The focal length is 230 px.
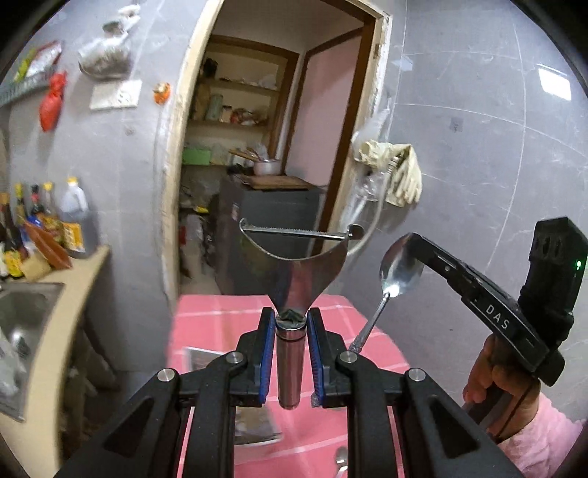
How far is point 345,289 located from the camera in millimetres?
1147

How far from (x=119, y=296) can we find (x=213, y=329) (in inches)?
22.31

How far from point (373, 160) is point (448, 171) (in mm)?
287

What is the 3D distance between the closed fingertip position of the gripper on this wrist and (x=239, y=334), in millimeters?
354

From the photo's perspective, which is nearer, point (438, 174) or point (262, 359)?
point (262, 359)

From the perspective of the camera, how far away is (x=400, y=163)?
722 millimetres

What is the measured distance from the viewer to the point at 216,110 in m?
1.530

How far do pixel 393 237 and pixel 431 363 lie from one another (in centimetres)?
53.3

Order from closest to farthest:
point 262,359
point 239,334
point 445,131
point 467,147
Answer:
point 262,359
point 239,334
point 467,147
point 445,131

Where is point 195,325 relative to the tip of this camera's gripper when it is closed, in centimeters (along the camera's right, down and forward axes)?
(-20.1, 11.2, 30.4)

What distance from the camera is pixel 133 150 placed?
20.06 inches

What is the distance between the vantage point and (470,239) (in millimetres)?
560

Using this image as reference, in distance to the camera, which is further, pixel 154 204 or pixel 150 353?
pixel 150 353

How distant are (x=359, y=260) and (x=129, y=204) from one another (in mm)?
988

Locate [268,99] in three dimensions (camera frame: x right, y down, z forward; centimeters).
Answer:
(-19.6, -142.4, 170.7)

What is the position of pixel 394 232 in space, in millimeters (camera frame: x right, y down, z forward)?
(427, -96, 857)

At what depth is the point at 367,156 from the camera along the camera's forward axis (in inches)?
30.46

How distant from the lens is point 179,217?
1580mm

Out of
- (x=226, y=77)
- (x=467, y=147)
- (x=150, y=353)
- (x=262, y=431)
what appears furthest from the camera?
(x=226, y=77)

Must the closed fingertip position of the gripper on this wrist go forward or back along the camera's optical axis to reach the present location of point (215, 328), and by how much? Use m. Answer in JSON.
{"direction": "forward", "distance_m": 0.308}

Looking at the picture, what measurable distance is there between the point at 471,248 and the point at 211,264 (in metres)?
1.781

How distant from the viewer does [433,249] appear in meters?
0.149

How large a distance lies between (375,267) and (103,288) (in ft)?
3.756

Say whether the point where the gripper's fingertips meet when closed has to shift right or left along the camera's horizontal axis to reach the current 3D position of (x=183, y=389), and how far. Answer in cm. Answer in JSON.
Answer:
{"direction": "left", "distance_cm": 3.7}

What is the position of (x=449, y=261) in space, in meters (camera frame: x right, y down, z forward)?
(0.118, 0.004, 0.138)

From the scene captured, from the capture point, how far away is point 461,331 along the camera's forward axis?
57.5 centimetres

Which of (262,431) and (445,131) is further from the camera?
(445,131)
